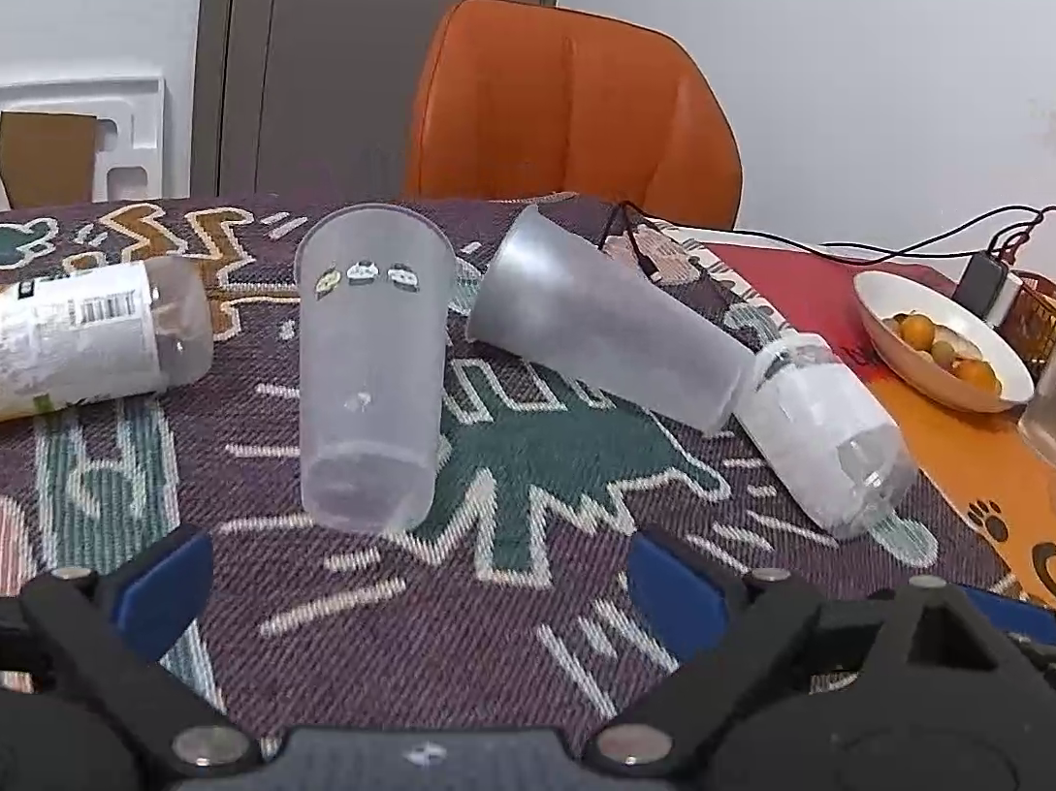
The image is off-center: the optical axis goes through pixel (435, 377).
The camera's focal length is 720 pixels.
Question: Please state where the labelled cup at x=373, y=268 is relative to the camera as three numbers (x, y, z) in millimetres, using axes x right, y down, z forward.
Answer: (-24, -44, 335)

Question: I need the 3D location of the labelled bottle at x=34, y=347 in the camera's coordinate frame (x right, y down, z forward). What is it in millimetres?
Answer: (-168, -7, 280)

